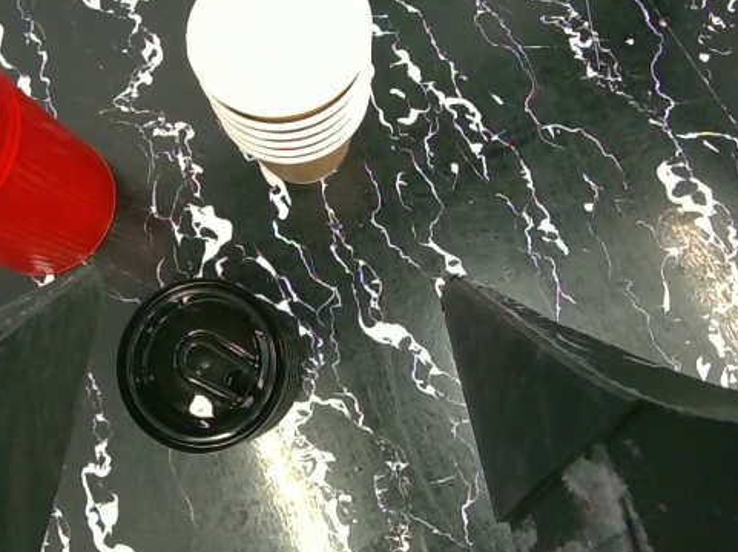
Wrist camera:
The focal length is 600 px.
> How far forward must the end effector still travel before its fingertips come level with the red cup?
13.3cm
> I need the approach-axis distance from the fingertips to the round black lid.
6.6cm
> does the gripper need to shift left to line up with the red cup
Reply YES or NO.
YES
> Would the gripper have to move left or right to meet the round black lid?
left
